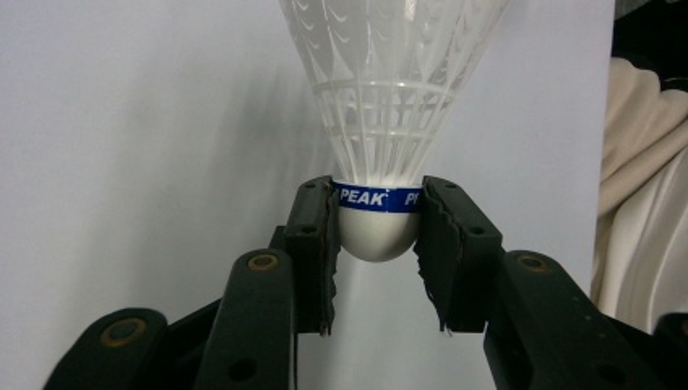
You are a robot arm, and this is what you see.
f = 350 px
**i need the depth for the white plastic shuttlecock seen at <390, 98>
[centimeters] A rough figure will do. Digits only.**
8

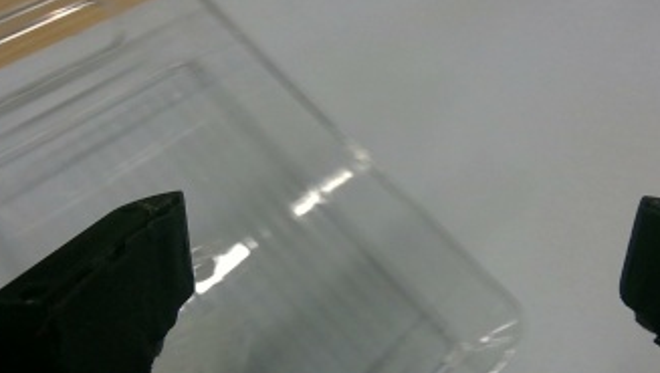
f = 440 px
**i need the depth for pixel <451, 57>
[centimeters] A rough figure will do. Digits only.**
31

